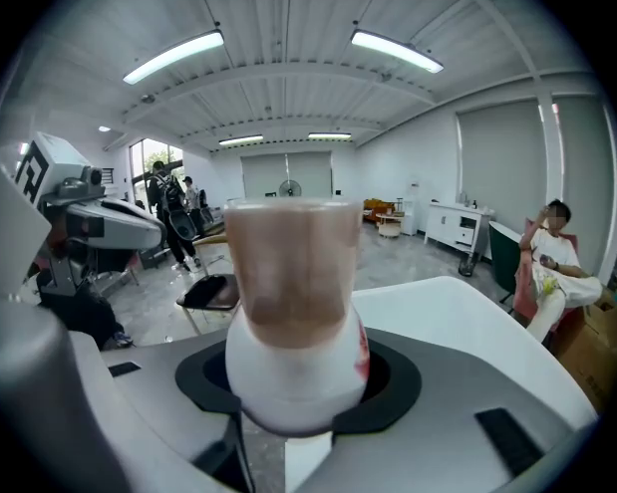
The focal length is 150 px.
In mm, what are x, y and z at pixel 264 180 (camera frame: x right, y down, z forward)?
(-1528, -2315, 4922)

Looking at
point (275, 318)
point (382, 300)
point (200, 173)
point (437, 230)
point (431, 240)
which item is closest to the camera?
point (275, 318)

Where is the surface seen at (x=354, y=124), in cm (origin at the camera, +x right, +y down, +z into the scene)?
(122.1, -320.3, 326.7)

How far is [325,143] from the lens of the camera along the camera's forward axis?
4.712 metres

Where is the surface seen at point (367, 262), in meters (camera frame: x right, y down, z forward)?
(0.806, 0.217, 1.986)

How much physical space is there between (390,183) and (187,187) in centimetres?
510.5

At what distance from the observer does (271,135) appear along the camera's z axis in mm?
3888

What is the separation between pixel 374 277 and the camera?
1638 millimetres

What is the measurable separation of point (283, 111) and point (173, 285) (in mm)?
3913

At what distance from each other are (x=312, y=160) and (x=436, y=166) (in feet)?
12.472

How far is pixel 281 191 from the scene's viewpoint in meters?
4.979

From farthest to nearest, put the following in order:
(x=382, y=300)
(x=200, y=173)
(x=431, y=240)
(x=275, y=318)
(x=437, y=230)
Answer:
(x=200, y=173) > (x=431, y=240) > (x=437, y=230) > (x=382, y=300) > (x=275, y=318)

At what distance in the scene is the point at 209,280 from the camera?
900 millimetres

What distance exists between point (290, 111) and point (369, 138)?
2708 mm

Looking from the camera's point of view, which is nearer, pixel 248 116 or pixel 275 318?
pixel 275 318

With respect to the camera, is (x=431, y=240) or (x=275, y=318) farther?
(x=431, y=240)

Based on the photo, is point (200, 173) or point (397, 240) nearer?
point (397, 240)

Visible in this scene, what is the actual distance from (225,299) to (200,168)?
19.235ft

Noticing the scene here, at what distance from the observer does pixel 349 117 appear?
3.060 m

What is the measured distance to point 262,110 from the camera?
248.8 cm

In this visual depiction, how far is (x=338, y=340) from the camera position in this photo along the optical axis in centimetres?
6.3

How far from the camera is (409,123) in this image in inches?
101.51

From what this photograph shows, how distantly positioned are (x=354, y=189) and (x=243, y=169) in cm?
407.7
